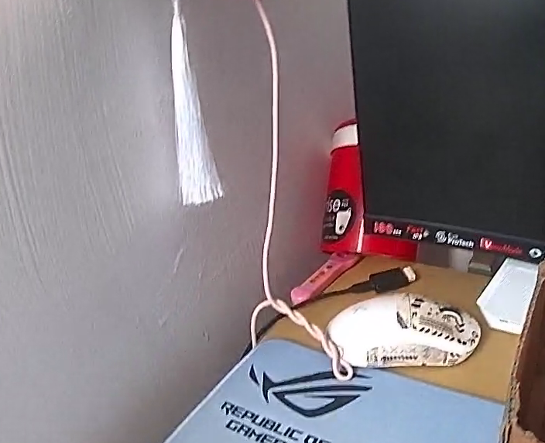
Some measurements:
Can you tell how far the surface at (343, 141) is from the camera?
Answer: 48.7 cm
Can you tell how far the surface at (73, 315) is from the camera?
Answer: 29.0 cm
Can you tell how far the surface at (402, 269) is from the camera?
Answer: 44.5 cm
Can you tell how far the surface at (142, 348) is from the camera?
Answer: 33.8 cm
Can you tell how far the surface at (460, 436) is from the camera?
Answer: 26.3 cm
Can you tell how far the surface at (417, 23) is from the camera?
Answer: 25.6 cm
